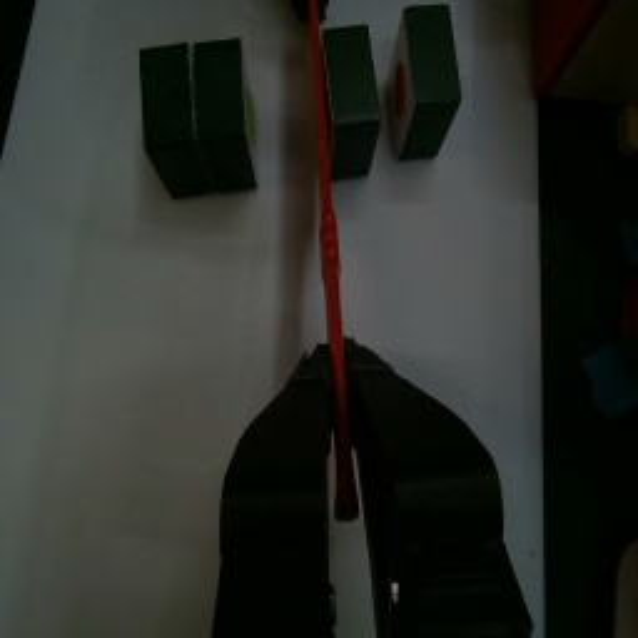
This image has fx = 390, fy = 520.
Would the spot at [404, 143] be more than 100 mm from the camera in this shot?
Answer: Yes.
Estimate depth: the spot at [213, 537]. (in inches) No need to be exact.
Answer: About 7 in.
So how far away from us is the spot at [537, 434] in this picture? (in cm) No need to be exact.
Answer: About 18 cm.
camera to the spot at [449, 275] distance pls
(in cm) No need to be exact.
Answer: About 19 cm.
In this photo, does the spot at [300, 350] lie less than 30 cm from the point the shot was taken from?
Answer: Yes.
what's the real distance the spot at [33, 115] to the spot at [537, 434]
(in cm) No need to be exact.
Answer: About 28 cm.
